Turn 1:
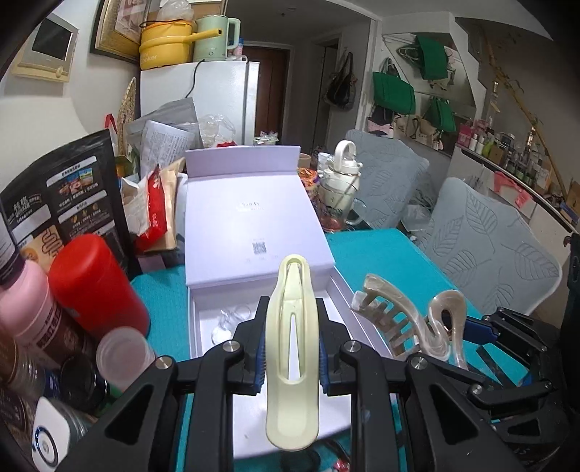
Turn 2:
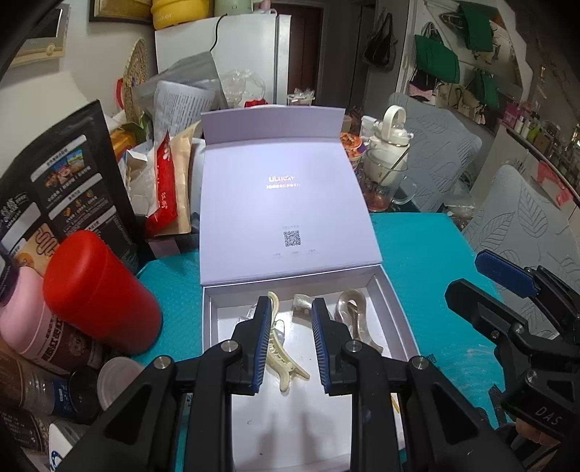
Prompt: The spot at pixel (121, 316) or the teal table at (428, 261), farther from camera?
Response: The teal table at (428, 261) is deeper.

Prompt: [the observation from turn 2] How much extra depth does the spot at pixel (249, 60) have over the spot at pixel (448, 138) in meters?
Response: It's 0.086 m farther away.

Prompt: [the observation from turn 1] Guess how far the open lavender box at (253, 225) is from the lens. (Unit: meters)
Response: I'd estimate 0.349 m.

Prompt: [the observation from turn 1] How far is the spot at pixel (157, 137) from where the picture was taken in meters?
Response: 0.391 m, roughly.

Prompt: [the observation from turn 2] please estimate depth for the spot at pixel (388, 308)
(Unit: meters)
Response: Roughly 0.252 m.

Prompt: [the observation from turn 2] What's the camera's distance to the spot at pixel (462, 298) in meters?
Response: Close to 0.089 m.

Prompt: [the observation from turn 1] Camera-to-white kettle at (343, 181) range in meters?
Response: About 0.514 m from the camera.

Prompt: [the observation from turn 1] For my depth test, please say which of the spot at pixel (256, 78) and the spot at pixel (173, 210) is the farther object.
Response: The spot at pixel (256, 78) is the more distant one.

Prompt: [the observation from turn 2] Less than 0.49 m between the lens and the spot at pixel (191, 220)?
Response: Yes

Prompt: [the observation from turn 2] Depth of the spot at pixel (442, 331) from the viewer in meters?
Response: Depth: 0.257 m.

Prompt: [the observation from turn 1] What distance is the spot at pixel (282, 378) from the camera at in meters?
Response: The depth is 0.077 m.

